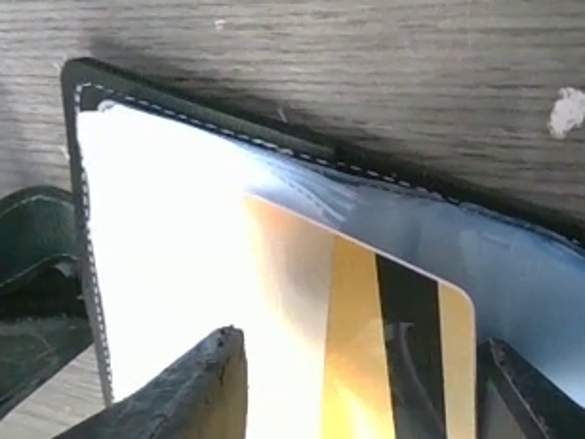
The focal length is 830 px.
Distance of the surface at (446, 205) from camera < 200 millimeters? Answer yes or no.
Yes

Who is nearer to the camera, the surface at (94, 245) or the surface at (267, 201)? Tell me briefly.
Looks like the surface at (267, 201).

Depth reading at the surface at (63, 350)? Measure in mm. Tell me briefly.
About 206 millimeters from the camera.

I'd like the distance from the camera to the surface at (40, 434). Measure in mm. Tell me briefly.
Somewhere near 283 millimeters.

